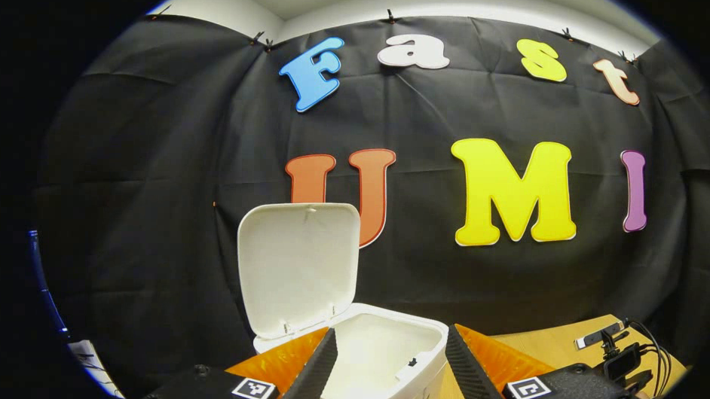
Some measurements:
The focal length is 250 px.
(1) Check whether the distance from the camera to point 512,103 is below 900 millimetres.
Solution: yep
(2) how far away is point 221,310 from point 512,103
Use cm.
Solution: Best guess: 113.0 centimetres.
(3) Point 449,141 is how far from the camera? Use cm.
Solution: 56.5 centimetres or so.
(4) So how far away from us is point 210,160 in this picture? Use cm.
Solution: It's 67.7 centimetres away.
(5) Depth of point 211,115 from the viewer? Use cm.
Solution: I'd say 66.7 centimetres.
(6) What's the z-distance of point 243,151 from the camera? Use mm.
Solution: It's about 704 millimetres away.
